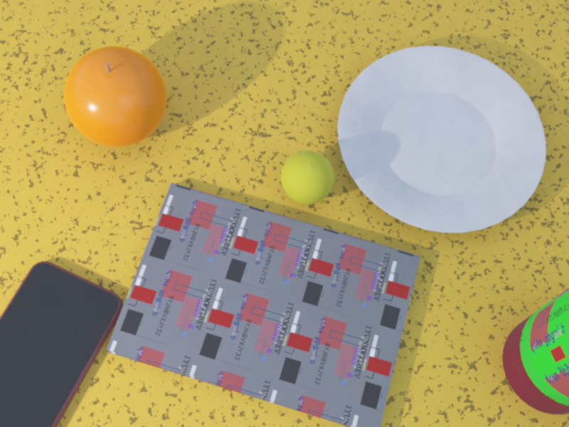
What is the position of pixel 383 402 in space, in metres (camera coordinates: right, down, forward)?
(0.073, 0.138, 0.560)

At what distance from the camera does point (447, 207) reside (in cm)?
62.1

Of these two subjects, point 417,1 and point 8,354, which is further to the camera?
point 417,1

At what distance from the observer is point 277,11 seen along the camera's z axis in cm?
69.7

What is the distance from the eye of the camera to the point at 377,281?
595 millimetres

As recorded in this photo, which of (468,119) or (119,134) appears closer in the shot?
(119,134)

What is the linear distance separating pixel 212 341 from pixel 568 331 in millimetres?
250

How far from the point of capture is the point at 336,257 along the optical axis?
60.0 cm

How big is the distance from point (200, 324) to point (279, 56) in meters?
0.25

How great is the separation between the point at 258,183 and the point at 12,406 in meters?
0.25

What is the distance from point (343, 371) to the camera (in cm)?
56.6

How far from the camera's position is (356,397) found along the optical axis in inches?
22.04

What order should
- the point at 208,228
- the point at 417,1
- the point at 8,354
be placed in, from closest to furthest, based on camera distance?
the point at 8,354
the point at 208,228
the point at 417,1

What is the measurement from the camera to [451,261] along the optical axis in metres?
0.61

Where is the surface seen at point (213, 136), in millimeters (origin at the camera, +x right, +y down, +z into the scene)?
(-60, -65, 645)

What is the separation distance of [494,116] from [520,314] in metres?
0.17

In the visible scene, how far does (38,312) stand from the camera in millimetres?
571

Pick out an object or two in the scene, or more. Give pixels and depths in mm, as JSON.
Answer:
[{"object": "book", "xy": [268, 307], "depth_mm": 581}, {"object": "plate", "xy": [442, 139], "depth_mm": 652}, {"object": "ball", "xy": [307, 177], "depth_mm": 590}]
